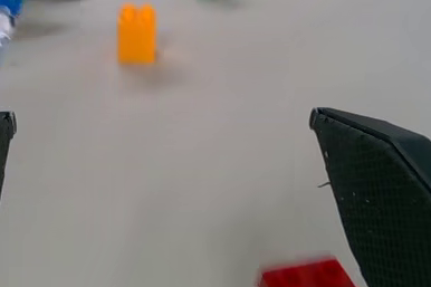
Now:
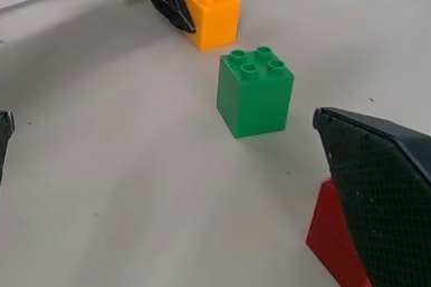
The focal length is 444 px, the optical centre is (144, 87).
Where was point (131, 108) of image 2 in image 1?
[117, 147]
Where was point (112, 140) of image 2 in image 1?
[89, 177]
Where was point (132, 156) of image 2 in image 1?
[103, 197]
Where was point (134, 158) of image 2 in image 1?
[105, 199]
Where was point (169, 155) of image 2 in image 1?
[139, 202]
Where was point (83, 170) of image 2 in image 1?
[53, 203]
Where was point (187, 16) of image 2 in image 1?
moved
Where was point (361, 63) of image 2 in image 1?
hidden
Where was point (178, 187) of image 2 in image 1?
[137, 236]
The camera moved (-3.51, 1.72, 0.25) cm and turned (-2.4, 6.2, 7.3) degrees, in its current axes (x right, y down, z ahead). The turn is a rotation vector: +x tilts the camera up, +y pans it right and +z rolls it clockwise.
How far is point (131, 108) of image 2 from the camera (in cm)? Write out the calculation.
In image 1: (117, 147)
Lens distortion: small
With the camera's turn undone = (117, 147) rotated by (2.4, -6.2, -7.3) degrees = (75, 135)
Shift in x = 75 - 131 = -56 px
Pixels from centre = 75 - 144 = -69 px
Depth = (focal length · move right - pixels from centre · move ahead) / shift = (444 · (-3.51) - (-69) · 0.25) / (-56) = (-1558.44 - (-17.25)) / (-56) = -1541.19 / (-56) = 27.5 cm
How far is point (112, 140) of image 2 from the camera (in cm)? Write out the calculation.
In image 1: (89, 177)
Lens distortion: small
With the camera's turn undone = (89, 177) rotated by (2.4, -6.2, -7.3) degrees = (51, 169)
Shift in x = 51 - 112 = -61 px
Pixels from centre = 51 - 144 = -93 px
Depth = (focal length · move right - pixels from centre · move ahead) / shift = (444 · (-3.51) - (-93) · 0.25) / (-61) = (-1558.44 - (-23.25)) / (-61) = -1535.19 / (-61) = 25.2 cm
